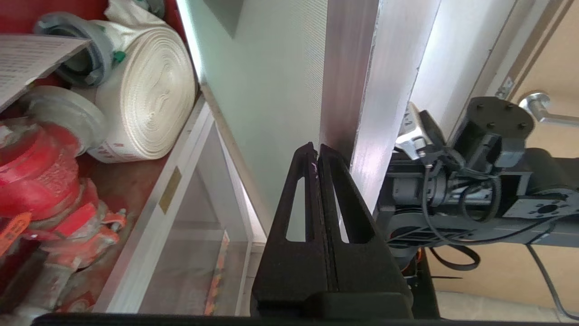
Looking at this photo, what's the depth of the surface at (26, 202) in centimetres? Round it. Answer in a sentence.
The camera is 33 cm from the surface at (26, 202).
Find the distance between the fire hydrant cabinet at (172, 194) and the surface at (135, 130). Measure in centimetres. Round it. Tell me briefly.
Roughly 14 cm in a straight line.
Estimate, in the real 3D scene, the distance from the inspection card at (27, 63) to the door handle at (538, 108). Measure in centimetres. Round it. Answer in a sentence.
I'd say 86 cm.
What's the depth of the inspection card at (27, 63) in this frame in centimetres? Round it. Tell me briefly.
30 cm.
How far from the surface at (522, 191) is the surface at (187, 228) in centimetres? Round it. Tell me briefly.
About 59 cm, straight-line.
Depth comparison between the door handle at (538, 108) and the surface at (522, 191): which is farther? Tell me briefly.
the door handle at (538, 108)
